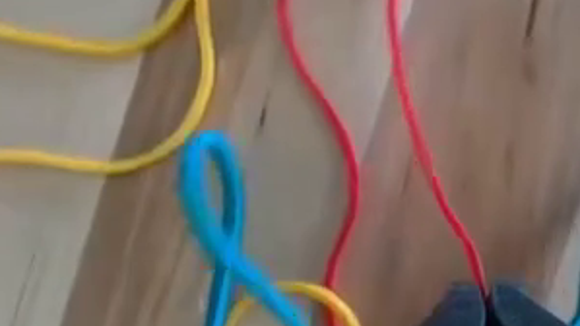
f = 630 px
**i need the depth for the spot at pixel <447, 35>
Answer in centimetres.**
11.9 centimetres from the camera.

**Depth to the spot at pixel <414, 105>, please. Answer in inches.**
That's 4.7 inches.

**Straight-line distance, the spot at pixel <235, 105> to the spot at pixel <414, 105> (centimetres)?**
It comes to 3.3 centimetres.

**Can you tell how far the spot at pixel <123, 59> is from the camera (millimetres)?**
About 125 millimetres from the camera.

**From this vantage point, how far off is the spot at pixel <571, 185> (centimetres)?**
Depth: 11.6 centimetres.

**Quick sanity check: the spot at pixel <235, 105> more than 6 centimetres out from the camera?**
yes

